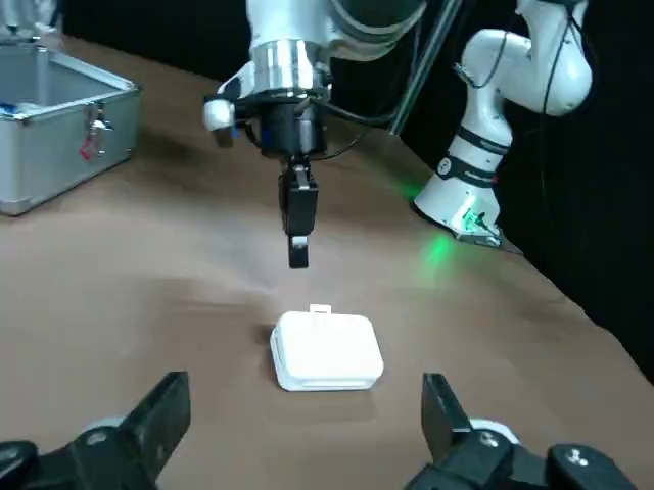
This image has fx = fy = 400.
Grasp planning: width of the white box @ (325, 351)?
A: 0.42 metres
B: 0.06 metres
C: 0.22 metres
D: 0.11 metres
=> D: 0.11 metres
